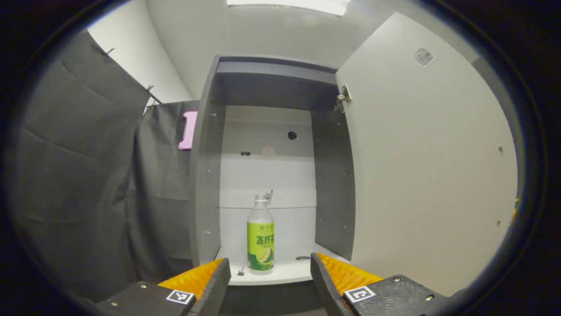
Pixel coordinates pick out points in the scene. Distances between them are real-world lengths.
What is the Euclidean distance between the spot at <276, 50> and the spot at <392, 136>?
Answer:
227.7 centimetres
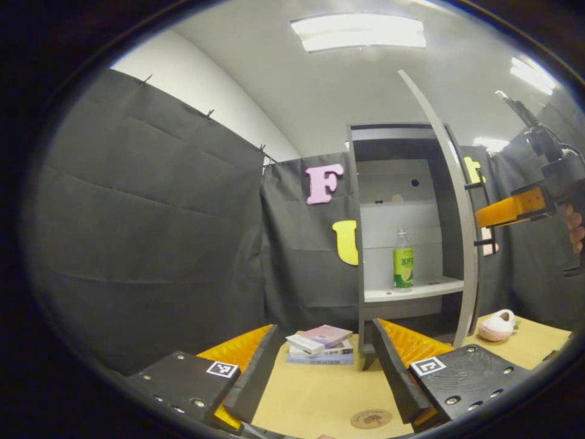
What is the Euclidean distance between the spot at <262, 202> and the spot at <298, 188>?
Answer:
29.4 centimetres
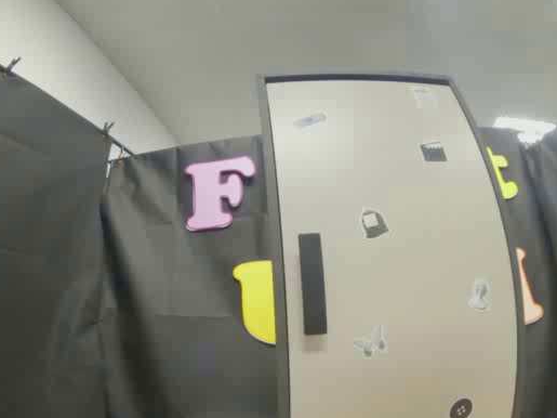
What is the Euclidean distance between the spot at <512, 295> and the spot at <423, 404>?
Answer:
23.6 centimetres
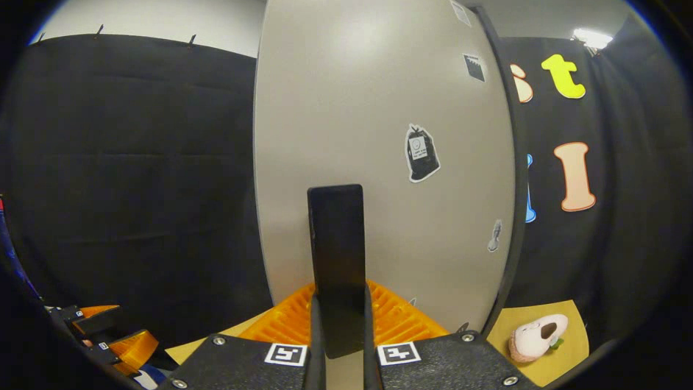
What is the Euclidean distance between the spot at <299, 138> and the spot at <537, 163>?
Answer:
89.0 centimetres
